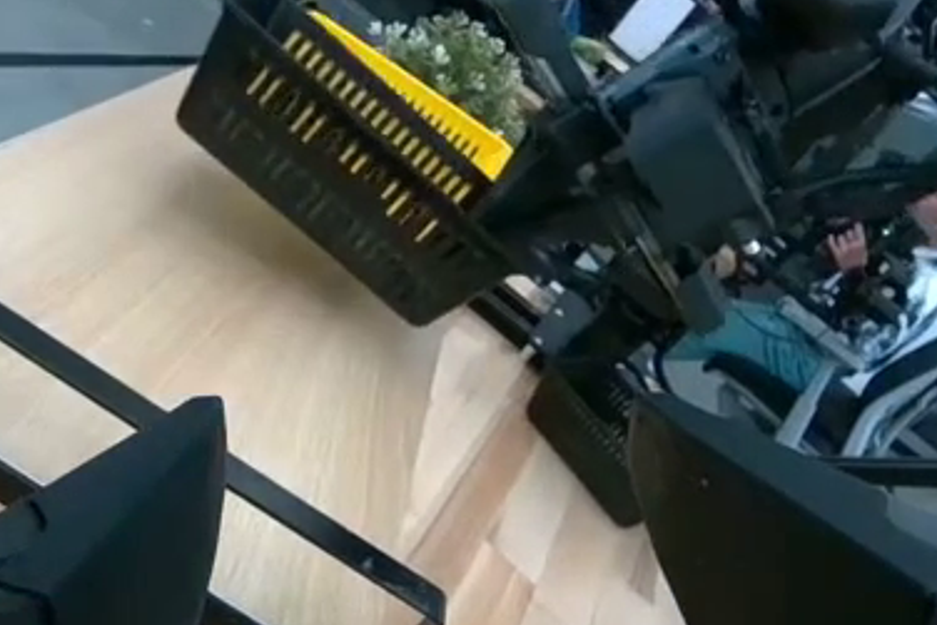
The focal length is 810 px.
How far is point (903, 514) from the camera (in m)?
0.07
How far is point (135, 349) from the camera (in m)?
0.26
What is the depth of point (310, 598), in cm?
22.0
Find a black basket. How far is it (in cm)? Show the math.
Pixel: (347, 173)
Edges: (211, 42), (489, 285)
Span in the image = √((489 - 211)² + (285 - 42)²) = 369 px
Physical span ≈ 15.2 cm
Depth = focal length · physical span / span in the image = 810 · 15.2 / 369 = 33.4 cm
